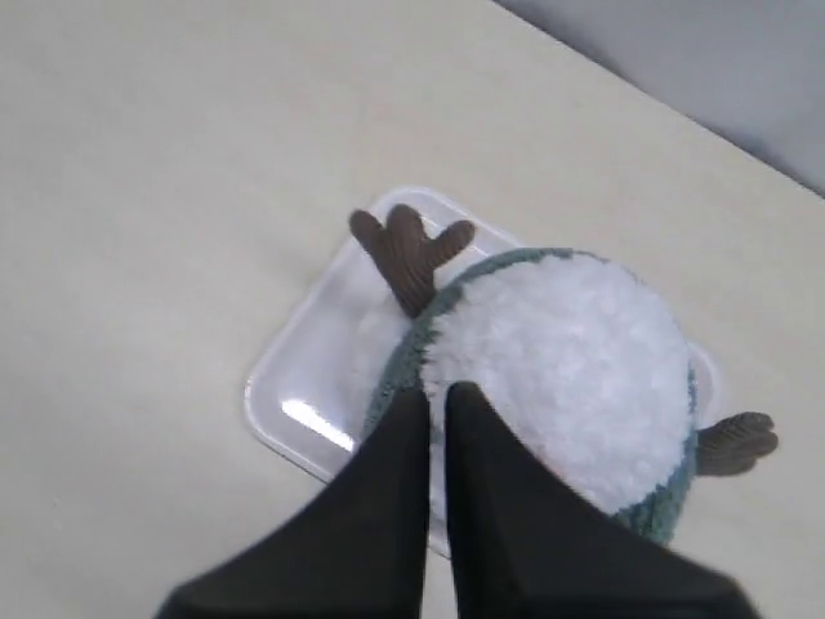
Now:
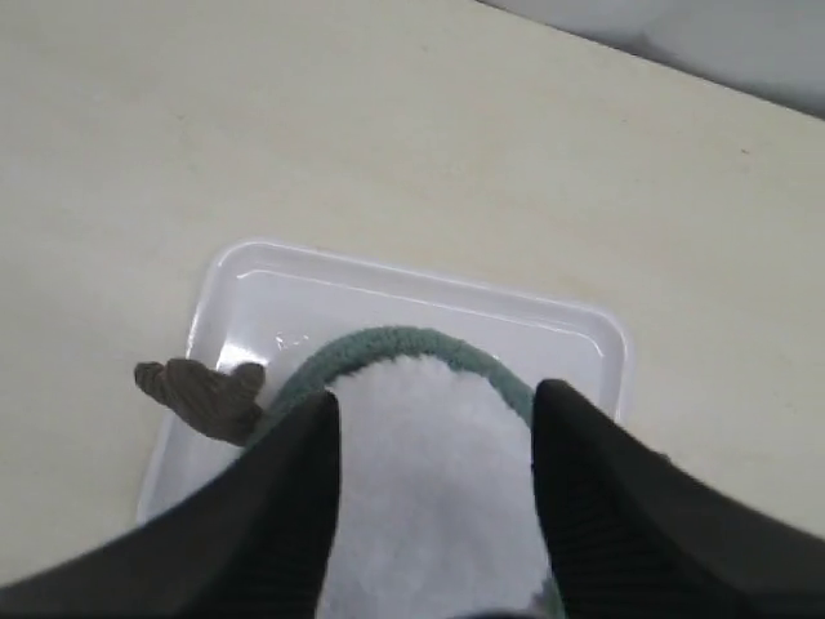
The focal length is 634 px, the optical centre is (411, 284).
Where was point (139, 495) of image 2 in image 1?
[251, 410]
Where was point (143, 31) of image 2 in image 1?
[347, 31]
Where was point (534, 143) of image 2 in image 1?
[657, 203]
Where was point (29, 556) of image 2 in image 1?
[135, 439]
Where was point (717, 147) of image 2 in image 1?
[816, 248]
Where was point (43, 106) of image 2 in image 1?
[250, 66]
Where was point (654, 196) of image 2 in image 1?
[756, 274]
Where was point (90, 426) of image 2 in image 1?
[223, 337]
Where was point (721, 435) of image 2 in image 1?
[789, 501]
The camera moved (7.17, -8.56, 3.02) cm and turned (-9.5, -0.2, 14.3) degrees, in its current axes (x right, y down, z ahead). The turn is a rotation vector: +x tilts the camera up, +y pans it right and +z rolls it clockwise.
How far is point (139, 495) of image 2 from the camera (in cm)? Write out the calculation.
In image 1: (251, 410)
Lens distortion: small
With the camera's turn undone = (251, 410) rotated by (9.5, 0.2, -14.3) degrees = (279, 338)
Disparity in y = 338 - 495 = -157 px
Pixels from centre = 338 - 284 = 54 px
Depth = (focal length * move down - pixels from centre * move ahead) / disparity = (634 * (-8.56) - 54 * 3.02) / (-157) = (-5427.04 - 163.08) / (-157) = -5590.12 / (-157) = 35.6 cm
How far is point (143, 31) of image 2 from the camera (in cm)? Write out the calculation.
In image 1: (347, 31)
Lens distortion: small
With the camera's turn undone = (347, 31) rotated by (9.5, 0.2, -14.3) degrees = (265, -73)
Disparity in x = 265 - 143 = 122 px
Pixels from centre = 265 - 411 = -146 px
Depth = (focal length * move right - pixels from centre * move ahead) / disparity = (634 * 7.17 - (-146) * 3.02) / 122 = (4545.78 - (-440.92)) / 122 = 4986.7 / 122 = 40.9 cm
